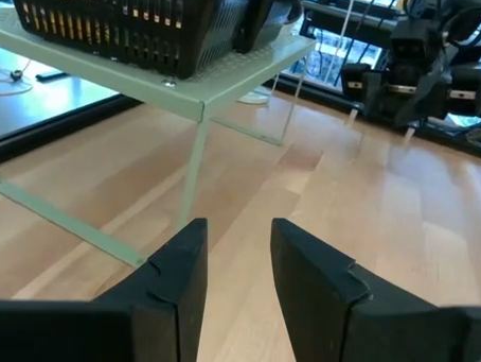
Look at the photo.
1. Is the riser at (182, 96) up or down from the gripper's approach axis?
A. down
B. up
B.
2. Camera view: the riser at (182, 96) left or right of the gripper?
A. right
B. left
B.
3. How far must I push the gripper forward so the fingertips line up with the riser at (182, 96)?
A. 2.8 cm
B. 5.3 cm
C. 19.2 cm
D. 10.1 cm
D.
